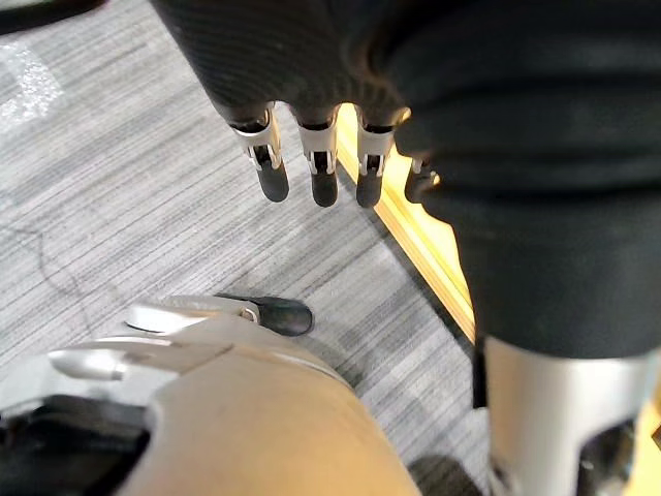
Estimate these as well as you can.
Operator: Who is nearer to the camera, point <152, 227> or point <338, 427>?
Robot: Point <338, 427>.
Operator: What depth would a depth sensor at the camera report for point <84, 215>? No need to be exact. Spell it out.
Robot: Fifty-nine centimetres.
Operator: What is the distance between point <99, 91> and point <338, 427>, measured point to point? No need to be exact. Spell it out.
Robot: Seventy-nine centimetres.
